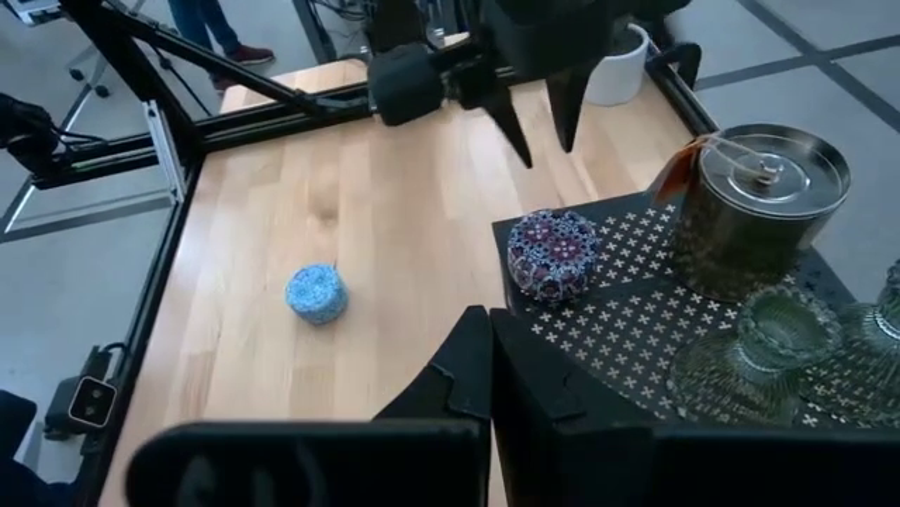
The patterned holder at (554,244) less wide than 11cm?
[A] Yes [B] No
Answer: A
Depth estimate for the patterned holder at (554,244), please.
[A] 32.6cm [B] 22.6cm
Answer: A
